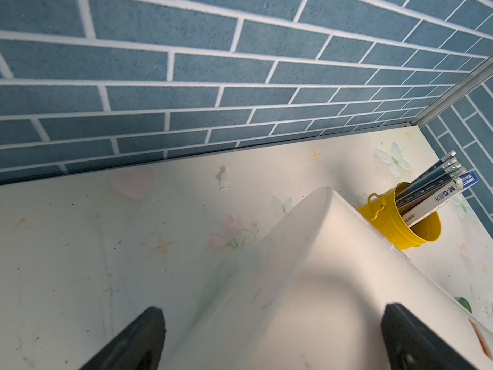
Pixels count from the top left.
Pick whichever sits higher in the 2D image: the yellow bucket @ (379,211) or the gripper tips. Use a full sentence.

In the 2D image, the yellow bucket @ (379,211) appears higher than the gripper tips.

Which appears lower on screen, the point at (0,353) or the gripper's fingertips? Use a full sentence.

In the 2D image, the point at (0,353) appears lower than the gripper's fingertips.

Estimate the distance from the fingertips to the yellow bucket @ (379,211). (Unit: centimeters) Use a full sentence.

From the fingertips, the distance to the yellow bucket comes to 32.8 cm.

